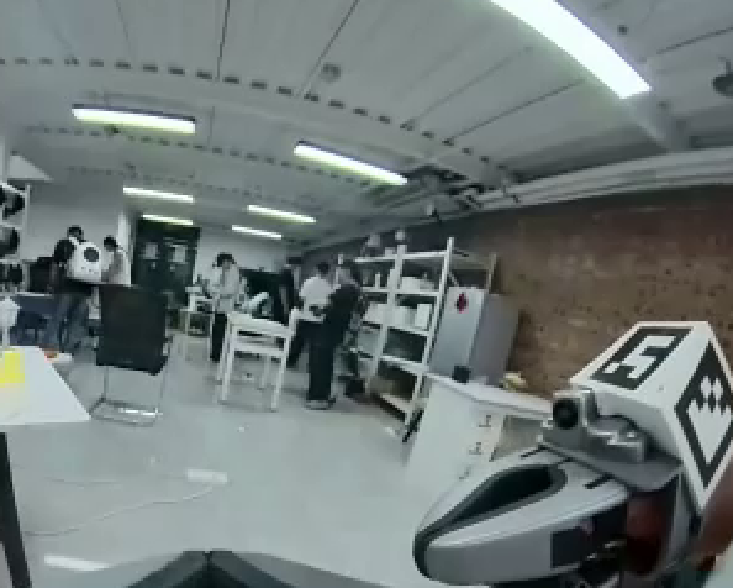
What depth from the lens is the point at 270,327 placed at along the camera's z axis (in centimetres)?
337.3

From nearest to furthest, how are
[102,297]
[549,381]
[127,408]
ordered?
[102,297] → [127,408] → [549,381]

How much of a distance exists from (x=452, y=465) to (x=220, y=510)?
164.6cm

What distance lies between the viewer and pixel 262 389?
4017 millimetres

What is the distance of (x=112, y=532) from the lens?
1.06 meters

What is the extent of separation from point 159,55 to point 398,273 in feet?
11.85

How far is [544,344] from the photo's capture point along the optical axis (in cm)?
375.3

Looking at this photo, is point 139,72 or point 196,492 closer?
point 196,492

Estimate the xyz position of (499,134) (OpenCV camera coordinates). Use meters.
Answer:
(1.296, -1.472, 3.688)

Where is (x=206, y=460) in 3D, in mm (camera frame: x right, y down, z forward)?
(-922, 1018, 1976)

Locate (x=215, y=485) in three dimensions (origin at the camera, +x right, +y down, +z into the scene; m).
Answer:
(-0.759, 1.046, 1.744)

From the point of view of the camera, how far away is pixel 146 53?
2574 millimetres

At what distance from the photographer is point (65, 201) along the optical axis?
4.57m

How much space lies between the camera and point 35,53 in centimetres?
220.3

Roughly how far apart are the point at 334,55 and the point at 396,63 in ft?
1.49

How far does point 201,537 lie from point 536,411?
239.3 cm

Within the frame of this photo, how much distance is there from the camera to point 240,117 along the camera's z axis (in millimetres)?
3889

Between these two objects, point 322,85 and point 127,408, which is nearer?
point 127,408

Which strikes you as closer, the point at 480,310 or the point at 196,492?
the point at 196,492

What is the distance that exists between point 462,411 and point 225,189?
497.2 cm

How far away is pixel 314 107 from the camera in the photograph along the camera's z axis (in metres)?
3.50

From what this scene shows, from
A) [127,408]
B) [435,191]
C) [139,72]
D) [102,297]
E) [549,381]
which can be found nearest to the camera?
[102,297]

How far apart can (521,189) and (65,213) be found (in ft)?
19.98
